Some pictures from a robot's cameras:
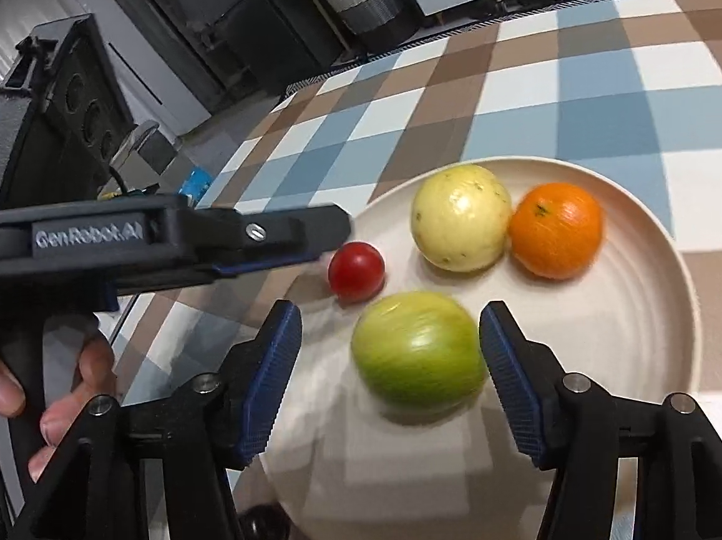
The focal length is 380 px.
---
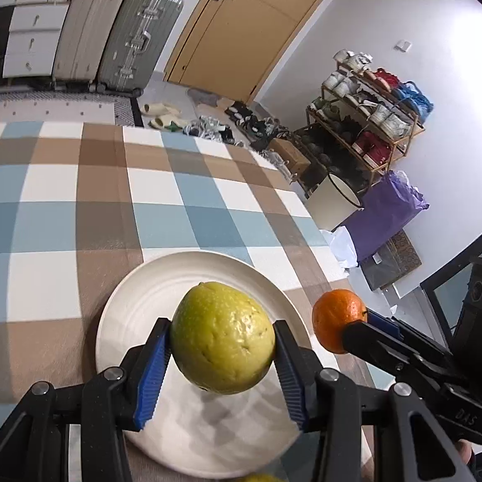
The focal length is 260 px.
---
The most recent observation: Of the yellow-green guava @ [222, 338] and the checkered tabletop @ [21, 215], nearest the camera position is the yellow-green guava.
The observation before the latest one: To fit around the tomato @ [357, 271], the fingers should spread 3.1 centimeters.
